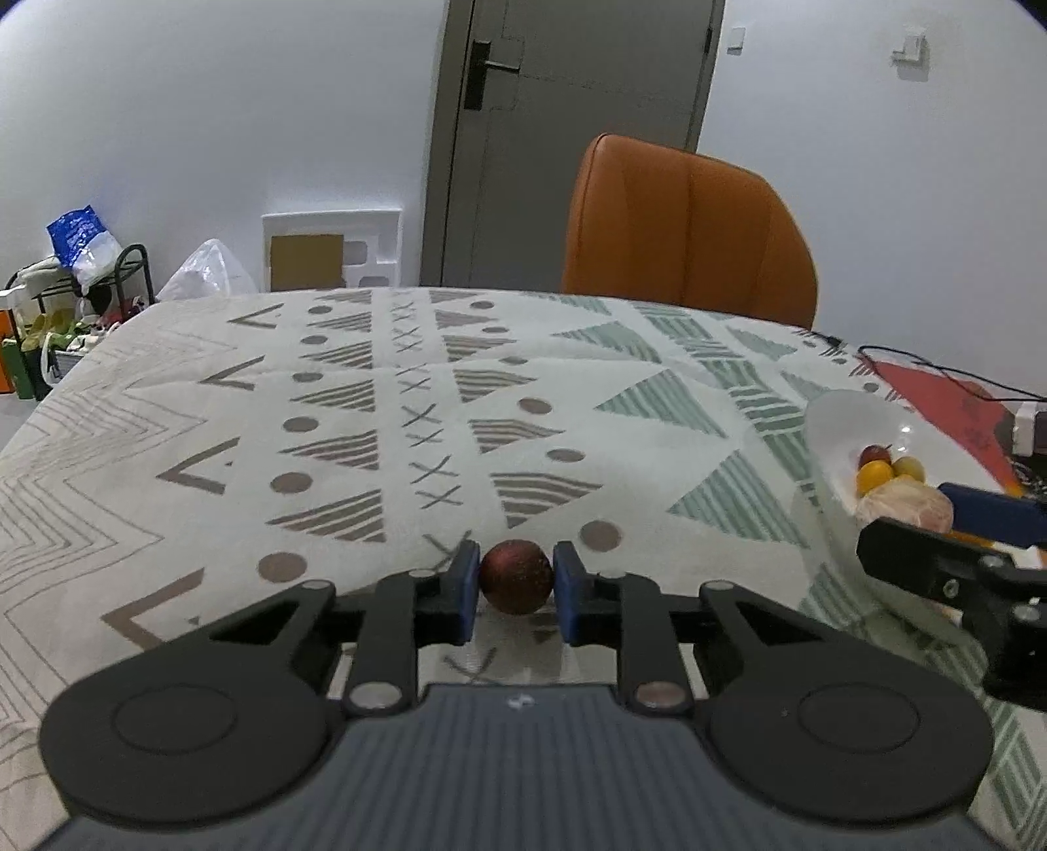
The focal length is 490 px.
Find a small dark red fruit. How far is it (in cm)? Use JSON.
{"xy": [514, 568], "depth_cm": 13.2}
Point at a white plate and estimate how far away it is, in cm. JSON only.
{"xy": [845, 421], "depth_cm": 26.2}
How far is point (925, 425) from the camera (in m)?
0.265
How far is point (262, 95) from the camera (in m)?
1.051
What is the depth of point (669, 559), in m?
0.193
